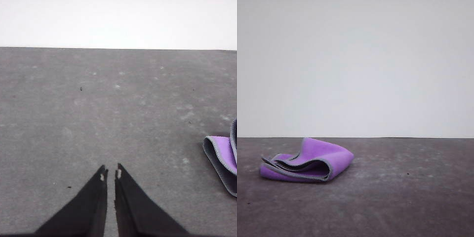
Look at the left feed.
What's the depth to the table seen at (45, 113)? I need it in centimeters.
About 37.5 cm from the camera.
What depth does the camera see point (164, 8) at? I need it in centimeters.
65.0 cm.
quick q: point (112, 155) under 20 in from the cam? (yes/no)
Yes
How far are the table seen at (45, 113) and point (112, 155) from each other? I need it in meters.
The distance is about 0.148 m.
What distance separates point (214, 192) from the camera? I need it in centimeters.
Approximately 26.0 cm.
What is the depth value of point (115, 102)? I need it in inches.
Looks like 16.7 in.
